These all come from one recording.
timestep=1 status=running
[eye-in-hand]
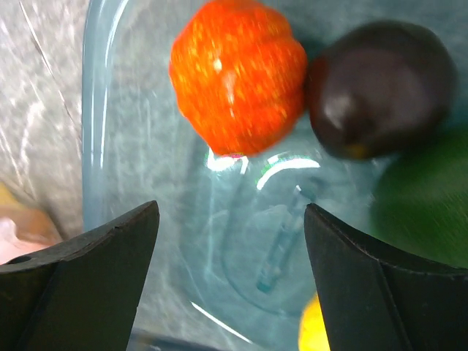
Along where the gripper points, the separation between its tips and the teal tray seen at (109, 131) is 4.6 inches.
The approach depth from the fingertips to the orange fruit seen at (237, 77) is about 1.2 inches.
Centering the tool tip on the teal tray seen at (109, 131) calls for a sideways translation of 4.6 inches to the left.
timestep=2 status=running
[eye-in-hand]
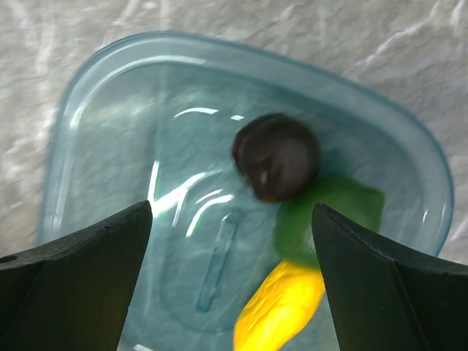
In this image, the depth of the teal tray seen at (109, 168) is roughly 10.3 inches.
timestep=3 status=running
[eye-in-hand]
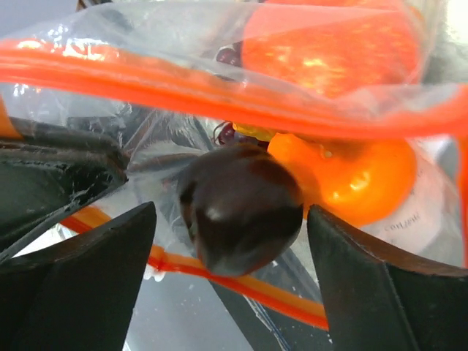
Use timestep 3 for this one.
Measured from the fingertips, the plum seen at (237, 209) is 0.9 inches away.
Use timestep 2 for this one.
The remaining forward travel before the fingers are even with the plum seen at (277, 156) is 1.9 inches.
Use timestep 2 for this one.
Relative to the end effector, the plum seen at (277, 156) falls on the right.
